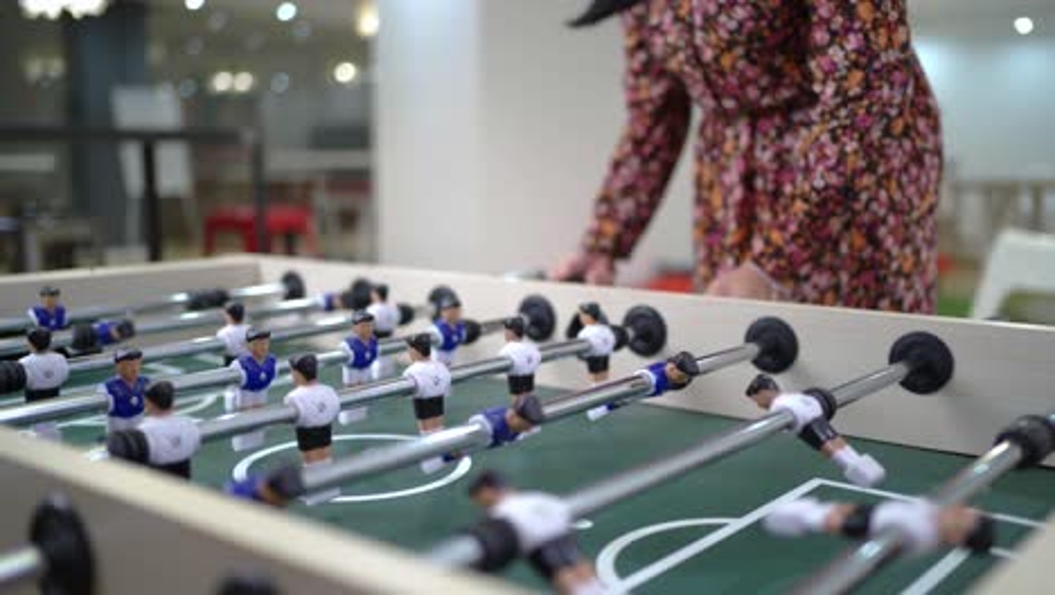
The distance from the blue jersey player figure at pixel x=251, y=384 to pixel x=844, y=68 is 0.69 m.
Between pixel x=823, y=282 and the blue jersey player figure at pixel x=251, y=384, the one more in the foreground is the blue jersey player figure at pixel x=251, y=384.
From where the picture was taken, pixel x=844, y=68 is about 1.61 m away.
In this image, the depth of pixel x=729, y=325 is roughly 1.51 m.
The photo places pixel x=808, y=262 at a depth of 1.71 m.
Pixel x=729, y=325 and pixel x=808, y=262 sit about 0.23 m from each other.
